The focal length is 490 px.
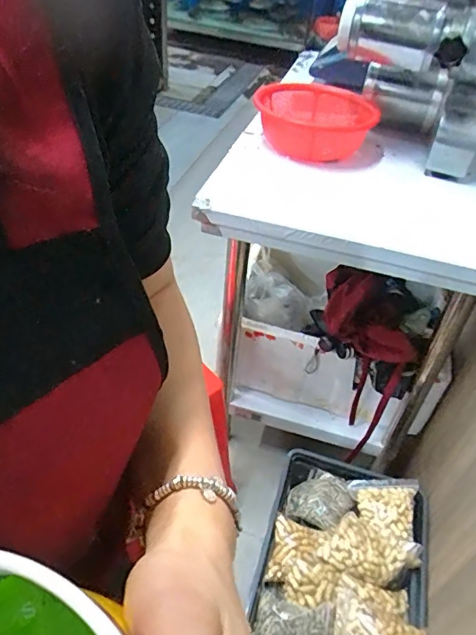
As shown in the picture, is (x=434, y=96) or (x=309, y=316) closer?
(x=434, y=96)

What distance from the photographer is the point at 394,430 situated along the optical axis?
1212 millimetres

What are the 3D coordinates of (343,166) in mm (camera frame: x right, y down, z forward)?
(220, -315, 1027)

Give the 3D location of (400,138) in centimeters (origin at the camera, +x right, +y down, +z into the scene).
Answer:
(34.8, -38.5, 105.9)

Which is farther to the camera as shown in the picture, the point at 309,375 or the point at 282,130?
the point at 309,375

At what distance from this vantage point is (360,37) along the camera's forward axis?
956 mm

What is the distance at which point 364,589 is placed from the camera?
2.925 ft

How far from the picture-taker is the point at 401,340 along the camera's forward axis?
104.0cm

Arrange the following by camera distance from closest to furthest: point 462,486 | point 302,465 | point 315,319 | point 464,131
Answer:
point 464,131
point 462,486
point 302,465
point 315,319

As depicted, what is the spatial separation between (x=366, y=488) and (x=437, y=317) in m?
0.427

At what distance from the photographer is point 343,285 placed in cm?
103.9

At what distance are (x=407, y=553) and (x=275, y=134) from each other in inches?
34.99

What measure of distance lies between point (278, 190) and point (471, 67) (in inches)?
23.97

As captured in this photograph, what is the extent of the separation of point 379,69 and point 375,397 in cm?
71.9

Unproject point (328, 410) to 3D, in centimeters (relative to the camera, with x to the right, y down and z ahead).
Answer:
(22.7, 23.2, 123.3)

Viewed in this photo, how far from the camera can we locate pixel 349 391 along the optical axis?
1.165 metres

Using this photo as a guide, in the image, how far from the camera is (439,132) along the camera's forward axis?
3.041 ft

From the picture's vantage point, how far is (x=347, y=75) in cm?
119.4

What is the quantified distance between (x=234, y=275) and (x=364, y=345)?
0.322 meters

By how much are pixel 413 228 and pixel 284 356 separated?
1.395 feet

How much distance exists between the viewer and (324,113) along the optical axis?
1188 mm

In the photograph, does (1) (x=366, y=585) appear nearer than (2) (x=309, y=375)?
Yes

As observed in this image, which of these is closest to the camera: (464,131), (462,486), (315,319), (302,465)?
(464,131)
